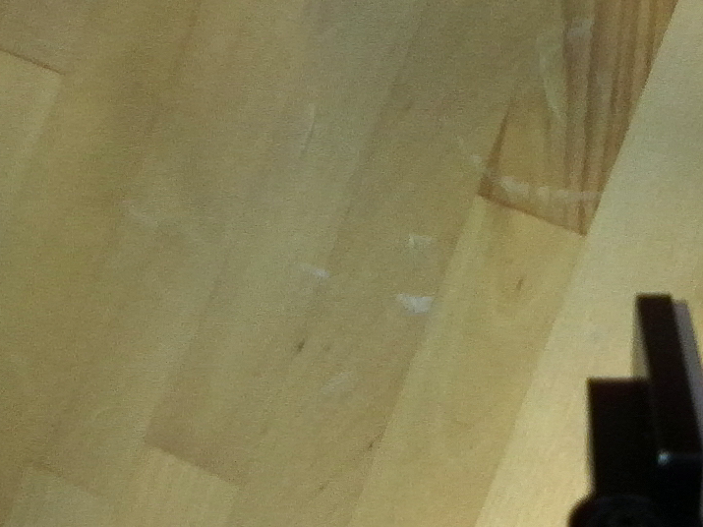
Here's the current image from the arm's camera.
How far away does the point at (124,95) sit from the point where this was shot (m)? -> approximately 0.27 m
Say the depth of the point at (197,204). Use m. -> approximately 0.26 m
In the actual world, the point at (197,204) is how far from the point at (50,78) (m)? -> approximately 0.05 m
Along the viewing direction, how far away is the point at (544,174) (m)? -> approximately 0.23 m
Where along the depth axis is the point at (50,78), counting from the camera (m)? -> approximately 0.28 m
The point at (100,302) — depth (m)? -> approximately 0.27 m
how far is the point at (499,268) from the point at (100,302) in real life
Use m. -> approximately 0.10 m
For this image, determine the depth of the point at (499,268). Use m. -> approximately 0.24 m
